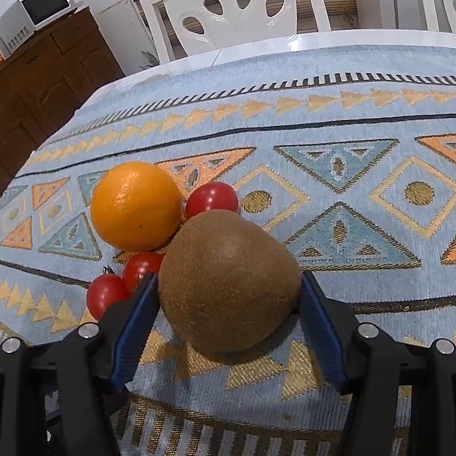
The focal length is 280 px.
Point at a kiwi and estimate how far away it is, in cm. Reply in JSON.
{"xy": [228, 280], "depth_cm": 9.3}
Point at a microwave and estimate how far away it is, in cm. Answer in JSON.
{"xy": [34, 10], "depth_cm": 91.2}
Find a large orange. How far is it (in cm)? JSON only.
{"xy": [137, 199], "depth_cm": 14.6}
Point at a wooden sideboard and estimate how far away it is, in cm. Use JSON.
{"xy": [34, 92], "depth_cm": 100.3}
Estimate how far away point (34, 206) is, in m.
0.26
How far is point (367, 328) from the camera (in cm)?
7.5
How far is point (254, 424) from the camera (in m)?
0.10
